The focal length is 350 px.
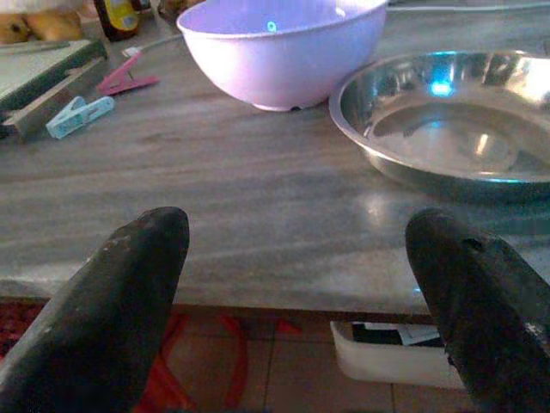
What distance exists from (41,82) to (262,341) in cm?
70.4

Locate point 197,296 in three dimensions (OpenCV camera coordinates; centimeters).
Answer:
(-3.6, 4.0, 15.2)

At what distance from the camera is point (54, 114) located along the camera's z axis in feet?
0.97

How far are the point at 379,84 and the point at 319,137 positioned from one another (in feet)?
0.18

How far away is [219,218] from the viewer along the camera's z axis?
0.18 metres

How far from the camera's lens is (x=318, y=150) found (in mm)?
213

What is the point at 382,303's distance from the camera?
0.461 feet

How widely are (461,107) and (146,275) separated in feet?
0.73

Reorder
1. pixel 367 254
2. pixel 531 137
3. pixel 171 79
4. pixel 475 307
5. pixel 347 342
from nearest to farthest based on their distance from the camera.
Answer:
pixel 475 307, pixel 367 254, pixel 531 137, pixel 171 79, pixel 347 342

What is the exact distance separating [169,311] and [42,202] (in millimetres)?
173

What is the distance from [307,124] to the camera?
0.774 ft

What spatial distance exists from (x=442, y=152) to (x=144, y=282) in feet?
0.59

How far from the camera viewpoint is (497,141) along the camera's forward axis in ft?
0.64

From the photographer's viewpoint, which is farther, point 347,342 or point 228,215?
point 347,342

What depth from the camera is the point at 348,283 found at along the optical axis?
146 millimetres

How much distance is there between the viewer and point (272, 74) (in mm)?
213

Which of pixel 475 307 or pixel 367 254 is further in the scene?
pixel 367 254

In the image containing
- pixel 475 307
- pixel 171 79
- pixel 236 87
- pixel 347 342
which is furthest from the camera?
pixel 347 342

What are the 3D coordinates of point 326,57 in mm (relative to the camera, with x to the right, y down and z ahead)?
(29, -91, 211)

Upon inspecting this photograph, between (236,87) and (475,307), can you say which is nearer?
(475,307)

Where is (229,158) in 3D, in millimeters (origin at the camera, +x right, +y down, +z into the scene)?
(-31, -30, 219)

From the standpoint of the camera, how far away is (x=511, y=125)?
201 millimetres

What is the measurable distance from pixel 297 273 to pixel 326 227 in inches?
1.12
